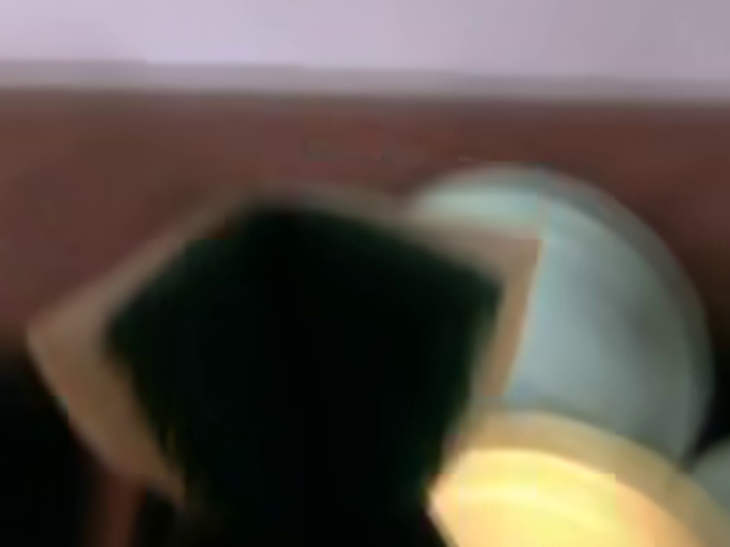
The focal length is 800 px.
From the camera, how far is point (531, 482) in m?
0.372

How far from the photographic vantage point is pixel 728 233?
0.540 m

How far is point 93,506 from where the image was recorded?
373 mm

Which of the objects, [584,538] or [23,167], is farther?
[23,167]

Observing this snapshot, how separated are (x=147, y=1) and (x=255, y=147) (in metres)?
0.119

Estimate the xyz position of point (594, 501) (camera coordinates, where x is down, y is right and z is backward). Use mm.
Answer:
(101, 101, -370)

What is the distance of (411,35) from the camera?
48.8 centimetres

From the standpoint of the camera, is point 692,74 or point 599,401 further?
point 692,74

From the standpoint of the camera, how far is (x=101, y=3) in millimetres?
430

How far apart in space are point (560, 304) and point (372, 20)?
20.0cm

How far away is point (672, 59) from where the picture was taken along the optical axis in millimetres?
550

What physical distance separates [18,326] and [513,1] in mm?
344

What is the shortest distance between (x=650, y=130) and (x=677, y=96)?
0.035 metres

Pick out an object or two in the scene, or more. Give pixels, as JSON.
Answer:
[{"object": "sponge", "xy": [299, 345]}]

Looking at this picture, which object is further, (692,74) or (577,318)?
(692,74)

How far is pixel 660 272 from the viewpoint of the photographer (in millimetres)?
502

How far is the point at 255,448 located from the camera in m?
0.086

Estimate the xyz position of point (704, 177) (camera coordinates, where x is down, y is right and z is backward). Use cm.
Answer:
(-6.8, 23.6, -56.7)
